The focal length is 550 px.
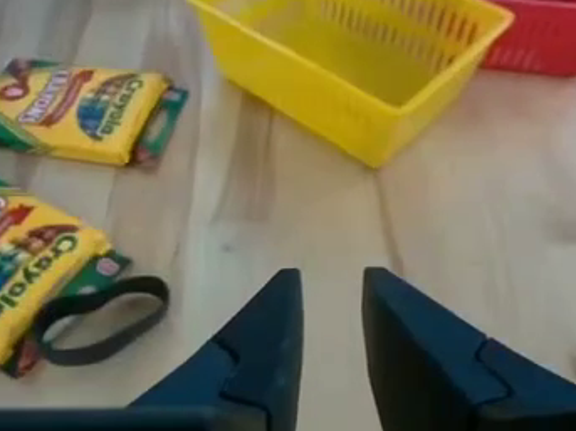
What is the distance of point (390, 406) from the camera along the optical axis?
8.7 centimetres

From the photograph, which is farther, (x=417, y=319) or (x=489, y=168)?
(x=489, y=168)

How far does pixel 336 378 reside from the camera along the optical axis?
0.228 m

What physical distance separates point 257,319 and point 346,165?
229 mm

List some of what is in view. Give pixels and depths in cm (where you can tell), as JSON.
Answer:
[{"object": "yellow basket", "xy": [348, 39], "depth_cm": 36.7}, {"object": "black ring", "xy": [101, 321]}]

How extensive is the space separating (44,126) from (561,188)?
0.285 metres

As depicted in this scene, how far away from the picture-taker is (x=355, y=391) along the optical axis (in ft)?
0.737

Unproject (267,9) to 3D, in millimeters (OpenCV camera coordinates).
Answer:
(-13, -133, 352)

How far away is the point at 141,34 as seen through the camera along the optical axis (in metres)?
0.380

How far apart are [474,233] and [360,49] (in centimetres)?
15.6

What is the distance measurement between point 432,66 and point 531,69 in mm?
72

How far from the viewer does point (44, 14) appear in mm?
394

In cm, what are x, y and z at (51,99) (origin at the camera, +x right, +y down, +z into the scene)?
(-13.7, -6.7, 31.7)

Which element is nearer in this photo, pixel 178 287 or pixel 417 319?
pixel 417 319

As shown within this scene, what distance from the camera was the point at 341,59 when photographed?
36.3 cm

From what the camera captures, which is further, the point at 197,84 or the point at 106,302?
the point at 197,84

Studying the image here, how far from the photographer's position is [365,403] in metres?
0.222

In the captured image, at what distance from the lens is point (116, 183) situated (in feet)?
0.965
